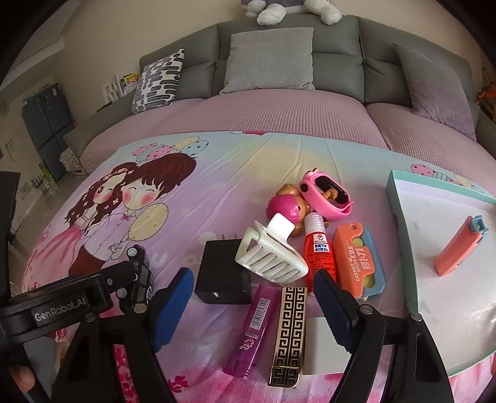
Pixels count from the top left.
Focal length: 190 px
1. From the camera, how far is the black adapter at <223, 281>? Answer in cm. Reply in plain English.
The distance from the camera to the black adapter at <223, 281> is 13.7 cm.
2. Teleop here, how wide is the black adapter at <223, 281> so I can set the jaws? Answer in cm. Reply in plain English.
A grasp on the black adapter at <223, 281> requires a jaw opening of about 4.0 cm.
